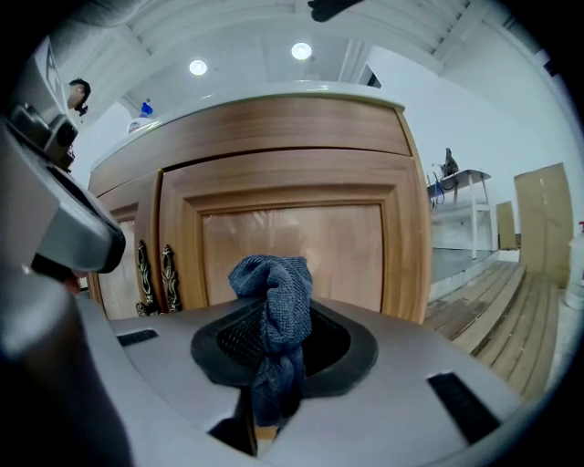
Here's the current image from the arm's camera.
Estimate the true distance between the spot at pixel (230, 133) and the door panel near (292, 241).

Approx. 12.1 cm.

Camera distance of the door panel near (292, 241)?

Approx. 11.3 cm.

Need depth of the spot at pixel (269, 127) from the camera.

Approx. 11.3 cm.

Taking depth into account, what's the distance between the spot at pixel (269, 127) and the spot at pixel (316, 286)?

Approx. 15.3 cm.

From this vantage point, how far off is the spot at pixel (234, 275)?

Approx. 9.6 cm.

